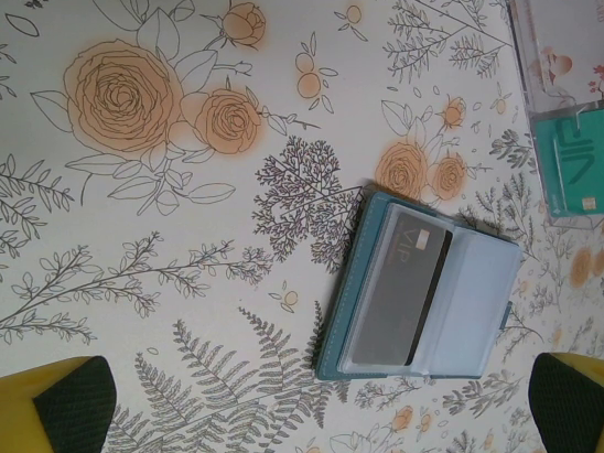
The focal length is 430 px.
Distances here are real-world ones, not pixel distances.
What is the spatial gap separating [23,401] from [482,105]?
10.72 inches

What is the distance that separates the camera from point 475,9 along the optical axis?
0.245 m

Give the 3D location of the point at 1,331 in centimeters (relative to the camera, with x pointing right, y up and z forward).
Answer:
(-10.3, -3.6, 15.0)

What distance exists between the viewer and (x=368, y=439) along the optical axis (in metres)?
0.270

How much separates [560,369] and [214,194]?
13.9cm

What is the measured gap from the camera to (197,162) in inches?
6.88

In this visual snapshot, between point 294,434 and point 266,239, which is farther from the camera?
point 294,434

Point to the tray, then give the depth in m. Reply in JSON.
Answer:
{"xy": [529, 97], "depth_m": 0.285}

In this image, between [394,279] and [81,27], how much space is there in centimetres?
18.3

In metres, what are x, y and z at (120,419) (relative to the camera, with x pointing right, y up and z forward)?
(-0.075, -0.080, 0.179)

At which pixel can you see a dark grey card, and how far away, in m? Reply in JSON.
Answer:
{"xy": [397, 300], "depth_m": 0.241}

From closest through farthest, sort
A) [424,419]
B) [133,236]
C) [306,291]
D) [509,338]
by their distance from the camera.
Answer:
[133,236], [306,291], [424,419], [509,338]

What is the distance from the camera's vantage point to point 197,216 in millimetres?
180

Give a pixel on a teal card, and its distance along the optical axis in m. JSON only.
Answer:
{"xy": [590, 169], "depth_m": 0.296}

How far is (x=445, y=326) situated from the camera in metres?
0.271

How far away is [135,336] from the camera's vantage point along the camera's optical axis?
176mm

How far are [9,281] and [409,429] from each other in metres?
0.254

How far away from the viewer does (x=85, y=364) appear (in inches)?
3.40

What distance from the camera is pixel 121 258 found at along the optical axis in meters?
0.167

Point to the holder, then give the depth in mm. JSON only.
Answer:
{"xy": [419, 289], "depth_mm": 251}

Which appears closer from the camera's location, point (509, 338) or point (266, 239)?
point (266, 239)
